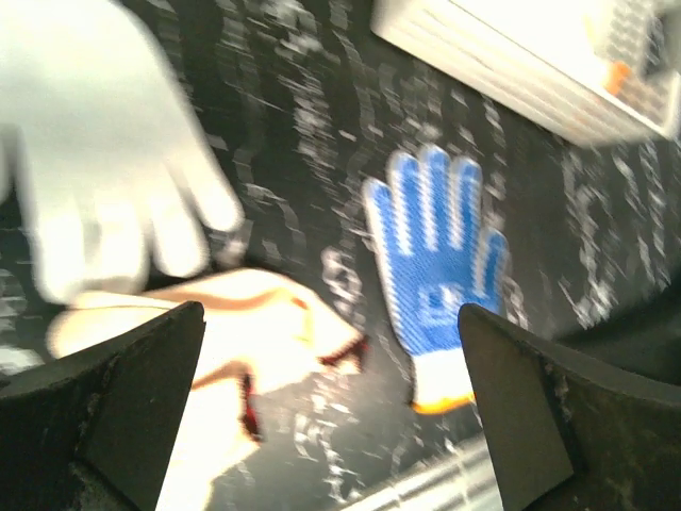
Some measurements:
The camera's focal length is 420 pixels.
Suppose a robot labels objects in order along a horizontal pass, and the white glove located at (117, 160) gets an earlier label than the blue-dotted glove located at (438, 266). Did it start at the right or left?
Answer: left
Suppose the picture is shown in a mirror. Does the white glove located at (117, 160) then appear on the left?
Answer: no
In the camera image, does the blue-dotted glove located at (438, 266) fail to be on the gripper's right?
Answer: no
